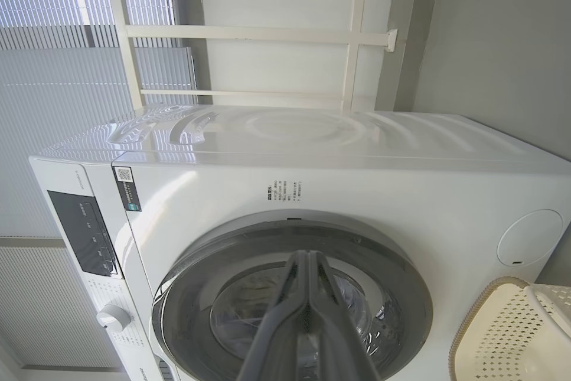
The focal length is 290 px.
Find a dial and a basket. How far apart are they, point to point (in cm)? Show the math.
Dial: at (113, 318), depth ≈ 48.7 cm
Basket: at (541, 355), depth ≈ 50.0 cm
Gap in the image plane ≈ 75.4 cm
Depth gap = 50.0 − 48.7 = 1.3 cm
Distance = √(gap in the image plane² + depth gap²) = √(75.4² + 1.3²) = 75.4 cm
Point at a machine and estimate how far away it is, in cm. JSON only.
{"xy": [394, 189], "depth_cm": 38.3}
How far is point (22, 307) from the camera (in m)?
1.49
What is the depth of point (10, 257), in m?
1.33
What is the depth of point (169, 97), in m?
1.03
